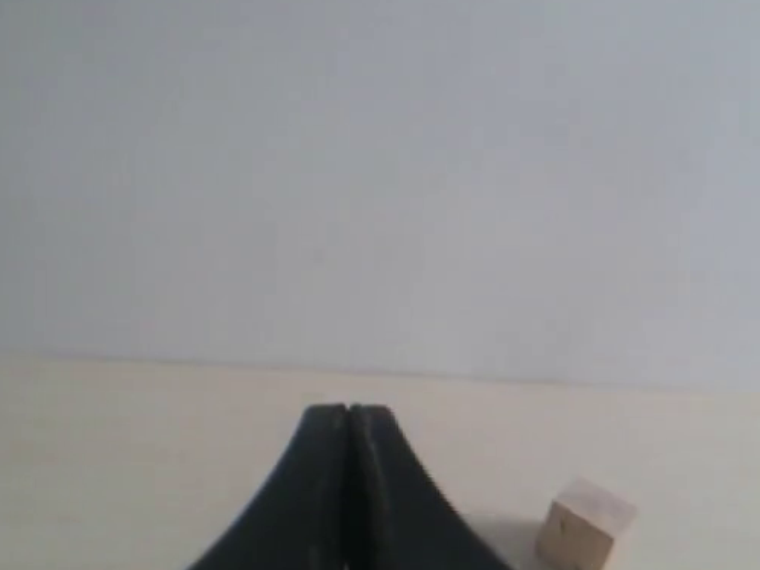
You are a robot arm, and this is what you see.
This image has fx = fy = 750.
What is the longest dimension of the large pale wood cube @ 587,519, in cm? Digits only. 6.6
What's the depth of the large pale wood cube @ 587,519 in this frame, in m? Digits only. 0.528
